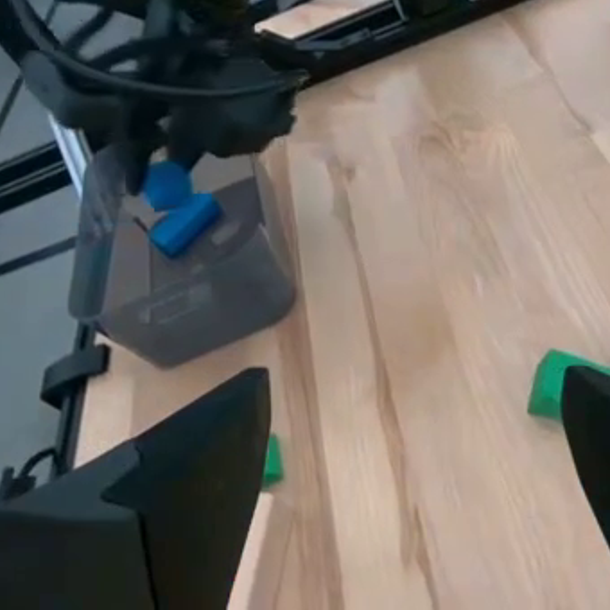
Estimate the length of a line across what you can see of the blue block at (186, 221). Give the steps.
Actual span ≈ 6.3 cm
Opposite edges: (158, 248), (213, 196)
Span in the image = sqrt((213 - 158)^2 + (248 - 196)^2) = 76 px
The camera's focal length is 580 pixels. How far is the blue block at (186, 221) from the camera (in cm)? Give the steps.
Distance from the camera = focal length * actual span / span in the image = 580 * 6.3 / 76 = 48.1 cm
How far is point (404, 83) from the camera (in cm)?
54.0
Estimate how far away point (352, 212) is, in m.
0.461
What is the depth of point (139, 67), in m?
0.343
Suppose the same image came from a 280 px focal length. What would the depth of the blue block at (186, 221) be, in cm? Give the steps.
Distance from the camera = focal length * actual span / span in the image = 280 * 6.3 / 76 = 23.2 cm
